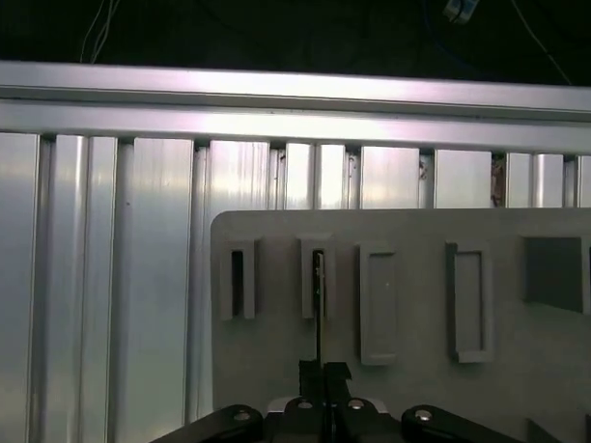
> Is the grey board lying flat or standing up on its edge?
It is lying flat on the metal surface.
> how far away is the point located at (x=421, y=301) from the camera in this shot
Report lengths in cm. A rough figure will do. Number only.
19
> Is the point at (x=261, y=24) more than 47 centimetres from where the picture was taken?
yes
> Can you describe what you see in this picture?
A dark gripper reaches over a grey board with several raised rectangular holders, which lies on a ridged silver metal surface with a dark area beyond it.
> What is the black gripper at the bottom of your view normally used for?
It is used for grasping and holding objects.
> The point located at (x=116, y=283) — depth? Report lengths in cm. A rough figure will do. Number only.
20
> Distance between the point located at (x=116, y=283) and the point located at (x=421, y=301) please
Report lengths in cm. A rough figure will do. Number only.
16
